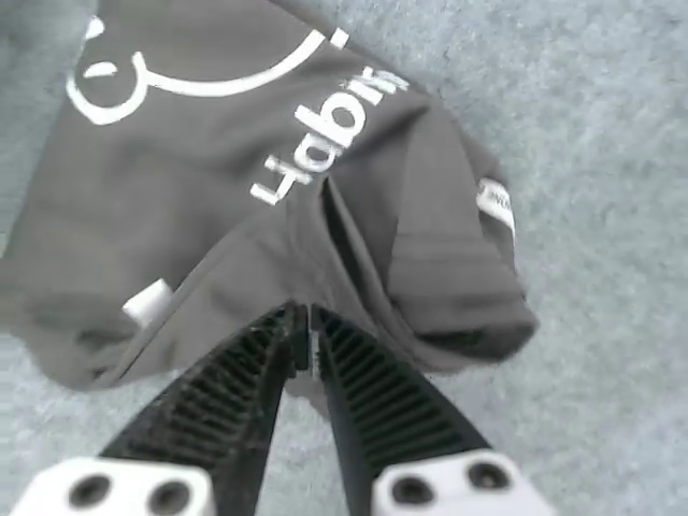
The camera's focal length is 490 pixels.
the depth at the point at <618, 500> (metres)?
0.249
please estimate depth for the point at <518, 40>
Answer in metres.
0.165
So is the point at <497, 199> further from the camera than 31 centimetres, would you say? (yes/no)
No
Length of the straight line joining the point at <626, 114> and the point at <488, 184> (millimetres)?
55
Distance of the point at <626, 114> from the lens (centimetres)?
17.5
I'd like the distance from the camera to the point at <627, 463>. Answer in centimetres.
24.0
